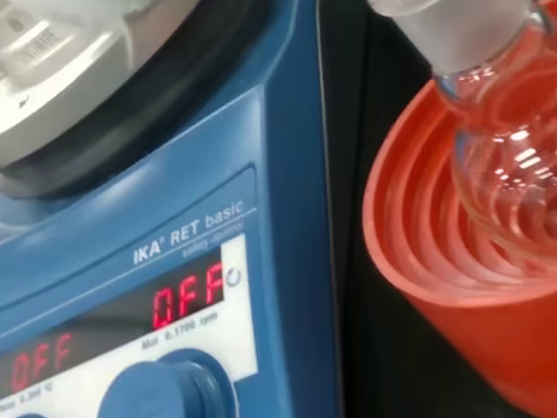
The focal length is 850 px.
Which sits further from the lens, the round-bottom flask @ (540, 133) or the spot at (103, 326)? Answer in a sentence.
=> Comparing the round-bottom flask @ (540, 133) and the spot at (103, 326), the more distant object is the spot at (103, 326).
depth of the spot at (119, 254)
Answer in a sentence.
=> From the lens, the spot at (119, 254) is about 259 mm away.
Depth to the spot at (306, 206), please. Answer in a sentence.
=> Seen from the camera, the spot at (306, 206) lies at a depth of 240 mm.
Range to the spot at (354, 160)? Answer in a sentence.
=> The spot at (354, 160) lies at roughly 290 mm from the camera.
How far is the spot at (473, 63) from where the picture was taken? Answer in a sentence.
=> From the lens, the spot at (473, 63) is about 167 mm away.
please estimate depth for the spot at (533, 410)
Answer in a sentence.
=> From the viewpoint of this photo, the spot at (533, 410) is 190 mm away.
